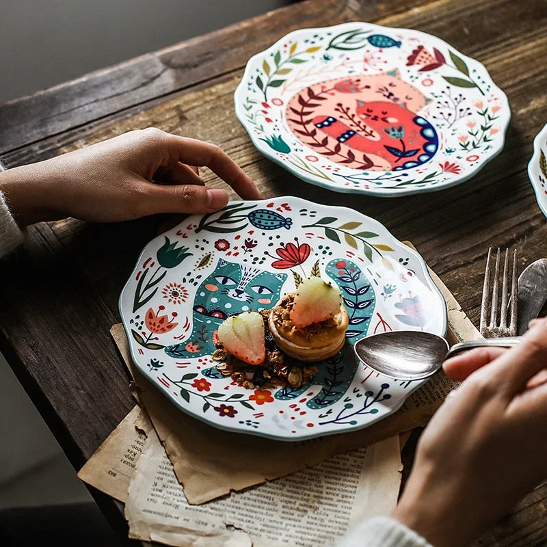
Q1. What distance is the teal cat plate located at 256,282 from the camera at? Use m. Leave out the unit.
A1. 0.697

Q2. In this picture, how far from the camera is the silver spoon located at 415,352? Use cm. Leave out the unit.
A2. 63.9

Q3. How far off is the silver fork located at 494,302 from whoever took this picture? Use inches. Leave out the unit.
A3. 26.9

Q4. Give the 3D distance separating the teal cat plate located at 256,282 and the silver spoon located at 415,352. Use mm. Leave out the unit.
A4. 124

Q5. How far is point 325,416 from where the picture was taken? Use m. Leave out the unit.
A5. 0.615

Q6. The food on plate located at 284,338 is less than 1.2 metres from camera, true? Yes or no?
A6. yes

